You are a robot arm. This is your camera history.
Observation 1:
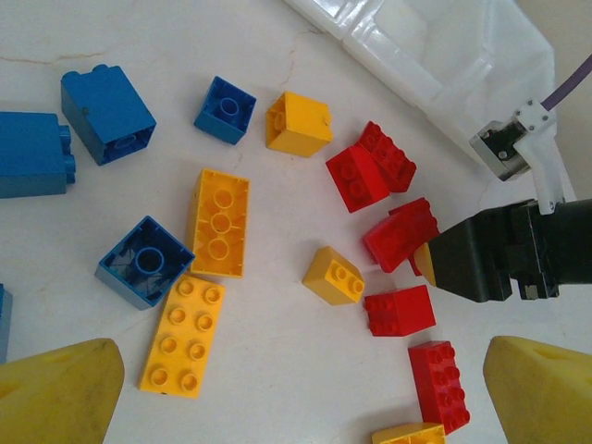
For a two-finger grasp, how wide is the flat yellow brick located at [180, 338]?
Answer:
3.2 cm
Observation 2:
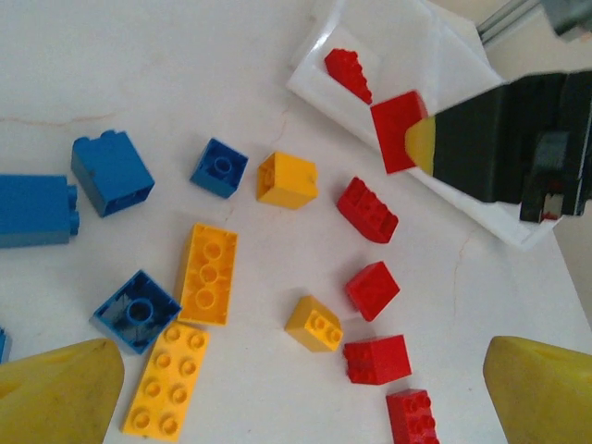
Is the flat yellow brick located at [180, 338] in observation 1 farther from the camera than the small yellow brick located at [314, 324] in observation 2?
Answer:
nope
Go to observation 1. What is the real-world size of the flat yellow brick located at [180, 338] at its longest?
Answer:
6.2 cm
